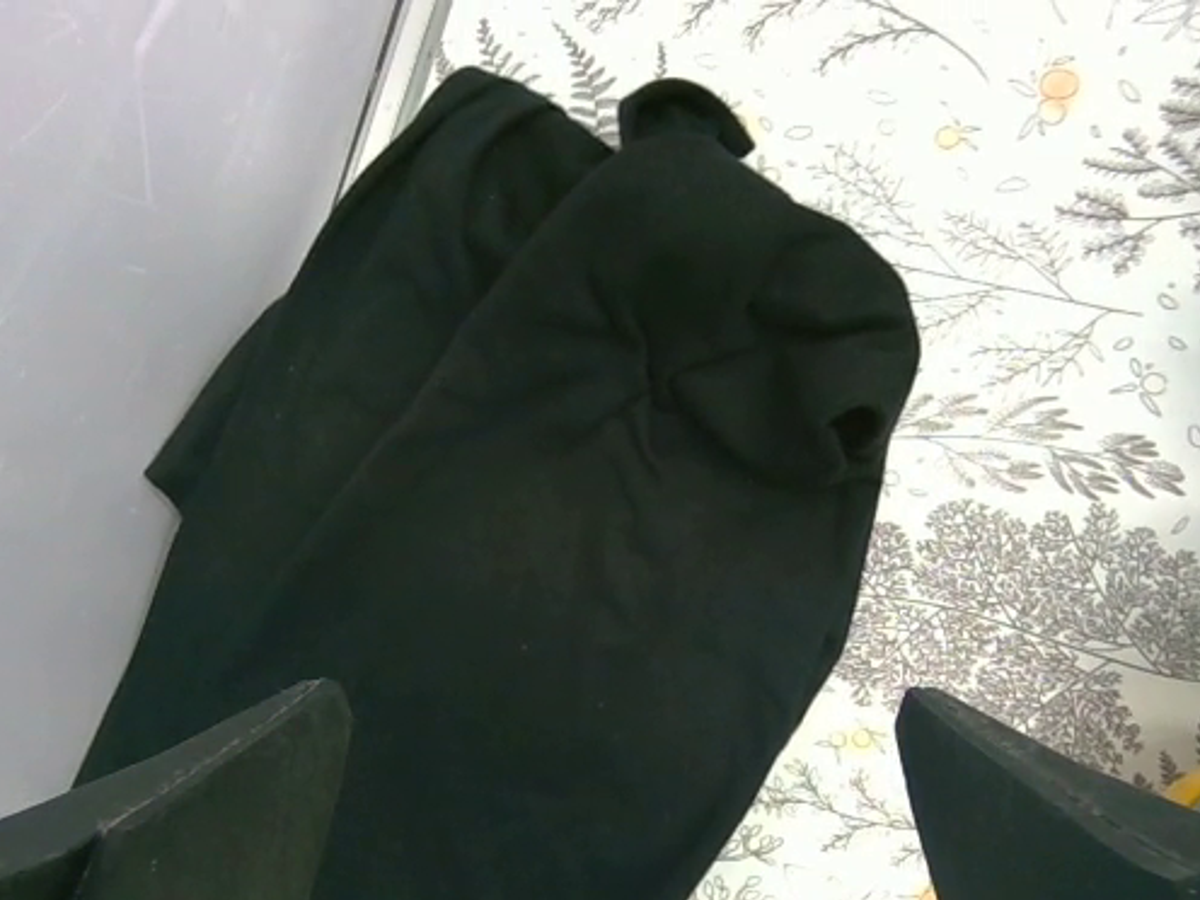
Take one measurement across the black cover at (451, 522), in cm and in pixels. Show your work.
Real size ≈ 26.0 cm
Edge pixels: (231, 361), (772, 756)
Size in pixels = √((772 - 231)² + (756 - 361)²) = 670 px
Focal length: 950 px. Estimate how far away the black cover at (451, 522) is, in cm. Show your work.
Depth = focal length · real size / size in pixels = 950 · 26.0 / 670 = 36.9 cm
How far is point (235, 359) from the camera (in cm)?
37.6
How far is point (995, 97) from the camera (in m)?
0.343
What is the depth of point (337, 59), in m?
0.385
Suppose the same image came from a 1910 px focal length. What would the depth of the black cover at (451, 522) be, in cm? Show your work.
Depth = focal length · real size / size in pixels = 1910 · 26.0 / 670 = 74.1 cm
